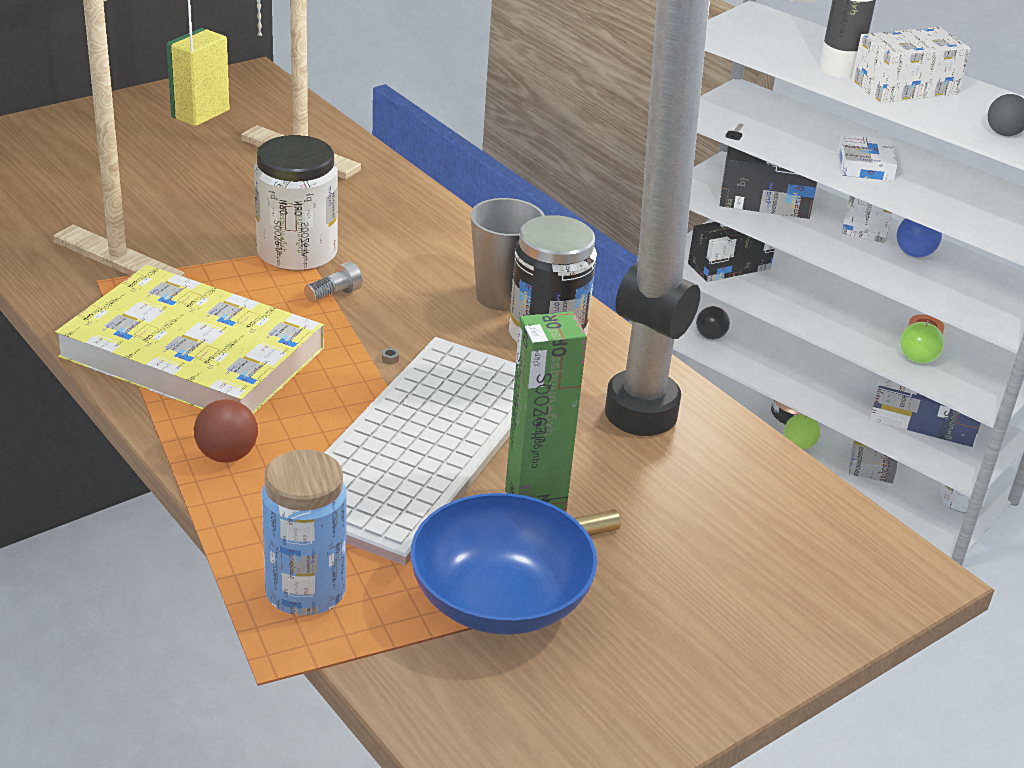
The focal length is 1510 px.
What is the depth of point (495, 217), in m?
1.60
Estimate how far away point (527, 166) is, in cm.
311.4
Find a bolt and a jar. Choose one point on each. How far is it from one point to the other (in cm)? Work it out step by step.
Bolt: pixel (335, 282), depth ≈ 157.9 cm
Jar: pixel (552, 270), depth ≈ 147.8 cm
Gap across the image ≈ 22.4 cm
Depth gap = 157.9 - 147.8 = 10.1 cm
Distance = √(gap across the image² + depth gap²) = √(22.4² + 10.1²) = 24.6 cm
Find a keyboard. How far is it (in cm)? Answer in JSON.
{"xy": [422, 444], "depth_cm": 137.7}
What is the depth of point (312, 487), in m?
1.15
